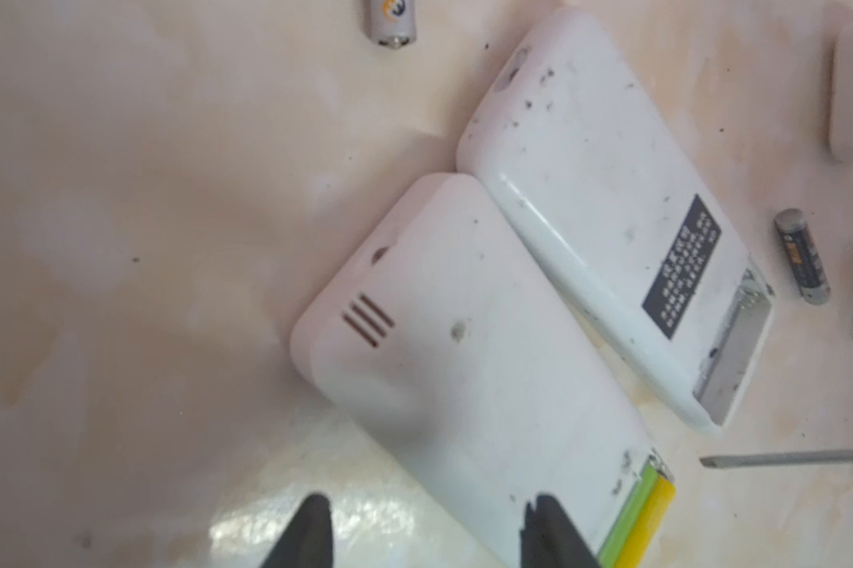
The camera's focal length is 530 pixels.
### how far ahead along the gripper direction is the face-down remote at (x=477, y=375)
about 2.8cm

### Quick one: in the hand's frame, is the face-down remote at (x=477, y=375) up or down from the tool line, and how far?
up: 0.8cm

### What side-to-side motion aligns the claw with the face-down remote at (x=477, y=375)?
right: 1.2cm

